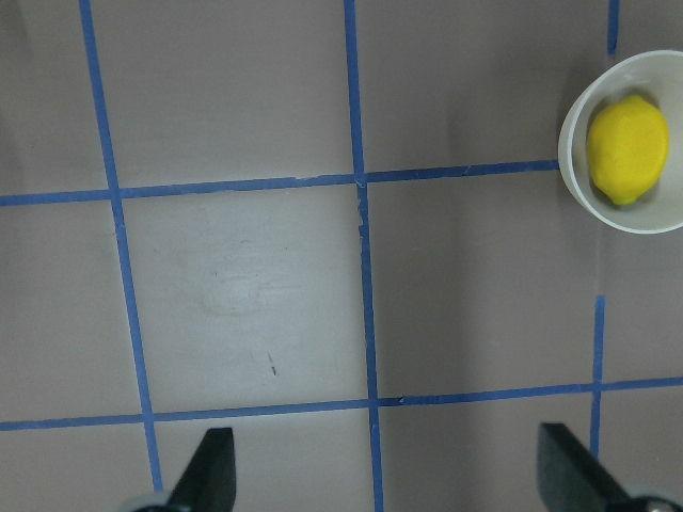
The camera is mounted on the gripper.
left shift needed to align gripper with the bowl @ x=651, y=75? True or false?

False

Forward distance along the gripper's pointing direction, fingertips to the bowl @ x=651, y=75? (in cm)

29.9

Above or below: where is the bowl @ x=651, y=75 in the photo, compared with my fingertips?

Above

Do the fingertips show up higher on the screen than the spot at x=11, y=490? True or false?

True

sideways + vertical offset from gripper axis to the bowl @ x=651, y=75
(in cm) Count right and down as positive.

[25.6, -18.6]

